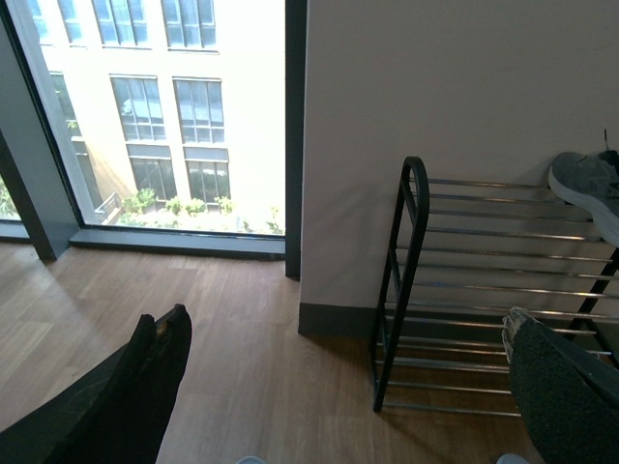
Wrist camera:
Question: So is the point at 583,143 further from the camera than 40 in, would you say? Yes or no?
Answer: No

Question: Say how far the point at 140,391 is from the rack at pixel 411,280. I need it in inches.
Answer: 21.1

Question: Tell me the distance from the camera to the point at 210,206. I need it in inches.
Answer: 48.8

Question: How much more distant than the rack at pixel 411,280 is the point at 28,103 in inches?
Answer: 20.2

